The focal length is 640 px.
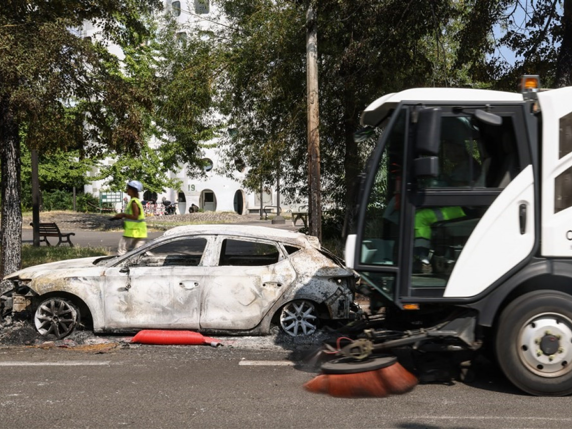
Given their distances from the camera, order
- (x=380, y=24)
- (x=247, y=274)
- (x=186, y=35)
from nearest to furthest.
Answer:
(x=247, y=274), (x=380, y=24), (x=186, y=35)

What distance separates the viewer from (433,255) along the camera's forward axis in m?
5.63

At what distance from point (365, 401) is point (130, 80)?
22.0m

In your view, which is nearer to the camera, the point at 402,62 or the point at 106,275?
the point at 106,275

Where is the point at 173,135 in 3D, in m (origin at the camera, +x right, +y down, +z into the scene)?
(-5.25, -3.67, 29.99)

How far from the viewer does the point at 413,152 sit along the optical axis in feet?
18.4

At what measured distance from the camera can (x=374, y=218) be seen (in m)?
5.89

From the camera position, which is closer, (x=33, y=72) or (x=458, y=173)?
(x=458, y=173)

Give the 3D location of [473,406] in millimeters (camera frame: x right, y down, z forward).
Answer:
(1559, 1594, 5293)

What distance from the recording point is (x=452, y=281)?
5.54 metres

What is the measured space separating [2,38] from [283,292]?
651 cm

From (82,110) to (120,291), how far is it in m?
6.33

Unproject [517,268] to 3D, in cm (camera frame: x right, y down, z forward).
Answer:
(197, 46, 543)

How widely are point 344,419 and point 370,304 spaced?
5.10 feet

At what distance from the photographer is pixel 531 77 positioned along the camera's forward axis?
18.7 ft

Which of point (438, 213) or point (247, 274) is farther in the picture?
point (247, 274)

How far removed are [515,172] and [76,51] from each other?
27.7ft

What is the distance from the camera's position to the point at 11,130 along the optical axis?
11813 millimetres

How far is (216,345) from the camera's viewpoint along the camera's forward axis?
7678 millimetres

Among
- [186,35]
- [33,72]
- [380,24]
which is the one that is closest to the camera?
[33,72]

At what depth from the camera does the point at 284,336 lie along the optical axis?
8.02 metres

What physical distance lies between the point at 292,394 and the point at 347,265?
126 centimetres

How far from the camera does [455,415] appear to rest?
5.07m
